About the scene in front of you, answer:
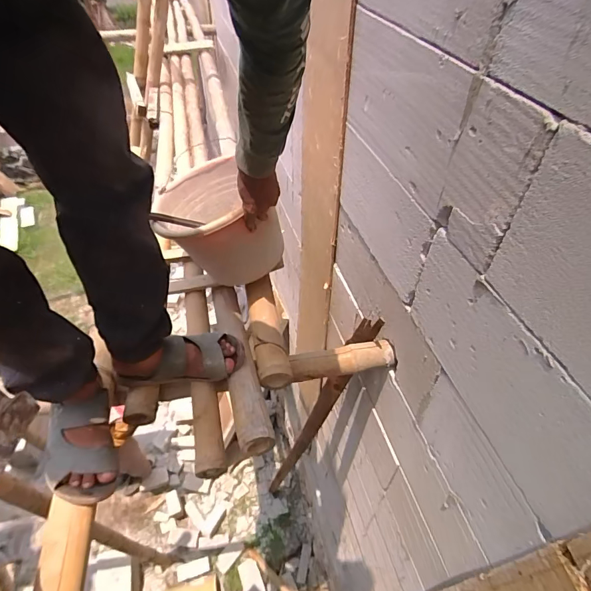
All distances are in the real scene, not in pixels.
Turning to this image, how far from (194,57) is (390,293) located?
1.98 meters

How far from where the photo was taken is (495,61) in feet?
1.35

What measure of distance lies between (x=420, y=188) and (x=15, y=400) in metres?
0.58

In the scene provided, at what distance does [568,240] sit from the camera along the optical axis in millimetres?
365

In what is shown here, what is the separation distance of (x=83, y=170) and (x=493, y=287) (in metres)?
0.53

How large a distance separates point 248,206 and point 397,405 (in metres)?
0.55

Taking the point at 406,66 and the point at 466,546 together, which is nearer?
the point at 406,66

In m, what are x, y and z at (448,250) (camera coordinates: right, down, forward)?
(0.222, -0.066, 0.560)

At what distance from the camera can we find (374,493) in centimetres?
114.6

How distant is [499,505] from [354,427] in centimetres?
69.8

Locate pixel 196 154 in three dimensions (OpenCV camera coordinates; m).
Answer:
(-0.384, -0.546, 1.492)

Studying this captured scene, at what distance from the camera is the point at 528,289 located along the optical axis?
42.5 centimetres

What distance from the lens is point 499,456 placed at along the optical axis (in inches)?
20.76

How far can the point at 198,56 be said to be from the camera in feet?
6.88

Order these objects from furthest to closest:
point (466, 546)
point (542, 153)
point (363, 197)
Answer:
point (363, 197) → point (466, 546) → point (542, 153)

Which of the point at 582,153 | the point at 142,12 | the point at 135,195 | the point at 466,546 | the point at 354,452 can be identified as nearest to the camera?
the point at 582,153

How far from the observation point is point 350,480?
1425 millimetres

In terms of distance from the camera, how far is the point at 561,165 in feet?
1.19

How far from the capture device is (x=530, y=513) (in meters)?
0.49

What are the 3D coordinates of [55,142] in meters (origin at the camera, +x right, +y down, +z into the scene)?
(-0.288, -0.184, 0.463)

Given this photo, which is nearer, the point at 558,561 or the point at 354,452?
the point at 558,561

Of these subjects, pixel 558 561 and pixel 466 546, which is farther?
pixel 466 546

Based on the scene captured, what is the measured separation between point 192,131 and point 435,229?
1.26 meters
